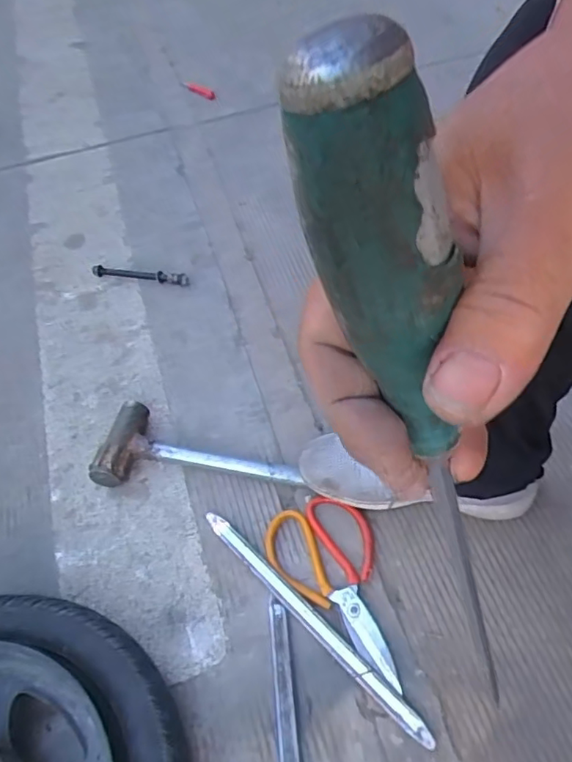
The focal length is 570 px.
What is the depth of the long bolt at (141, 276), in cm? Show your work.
Opposite edges: (92, 270), (189, 281)
Physical size ~ 14.3 cm
Size in pixels = sqrt((189 - 92)**2 + (281 - 270)**2) = 98 px
Distance = focal length * physical size / size in pixels = 570 * 14.3 / 98 = 83.2 cm
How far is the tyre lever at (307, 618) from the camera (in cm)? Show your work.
Opposite edges: (207, 513), (434, 746)
Physical size ~ 31.4 cm
Size in pixels = sqrt((434 - 207)**2 + (746 - 513)**2) = 325 px
Distance = focal length * physical size / size in pixels = 570 * 31.4 / 325 = 55.1 cm
